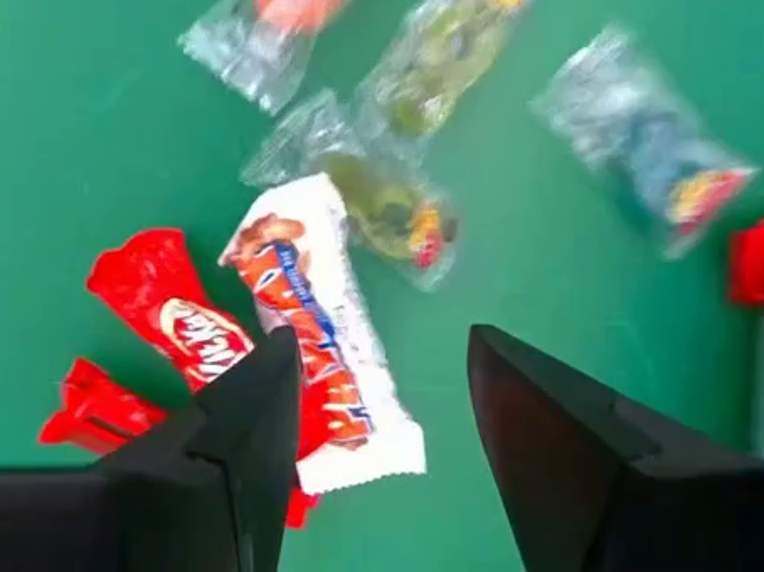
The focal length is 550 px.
Prompt: Measured only along the gripper's pointing direction, how far away from the fingertips is the red bar at column 165, row 312?
Response: Close to 51 millimeters.

Prompt: The white-and-red bar at column 318, row 328 within 130 millimeters of the fingers' ends?
Response: Yes.

Prompt: left/right distance from the fingertips to the red bar at column 165, row 312
Response: 59 millimeters to the left, more or less.

